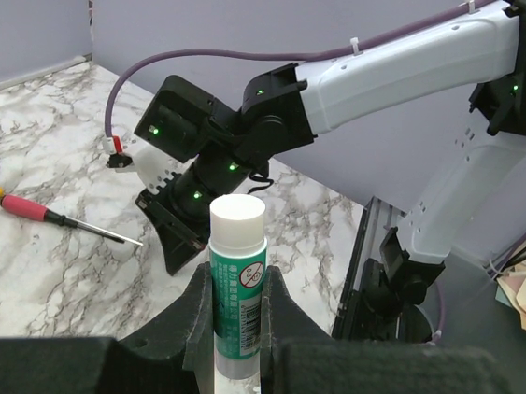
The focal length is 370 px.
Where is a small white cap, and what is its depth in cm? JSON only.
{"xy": [235, 214], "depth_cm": 11.1}
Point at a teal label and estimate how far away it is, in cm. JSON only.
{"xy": [238, 277], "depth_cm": 11.9}
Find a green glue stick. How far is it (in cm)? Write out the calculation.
Pixel: (238, 240)
Endpoints: (213, 286), (262, 286)
Size in pixels = 262 − 213 = 49 px
Actual size ≈ 1.6 cm
Distance = focal length × actual size / size in pixels = 370 × 1.6 / 49 = 12.1 cm
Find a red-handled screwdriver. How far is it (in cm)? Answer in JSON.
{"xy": [18, 205], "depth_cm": 48.1}
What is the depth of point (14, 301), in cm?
41.4
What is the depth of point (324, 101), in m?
0.332
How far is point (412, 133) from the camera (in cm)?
71.6
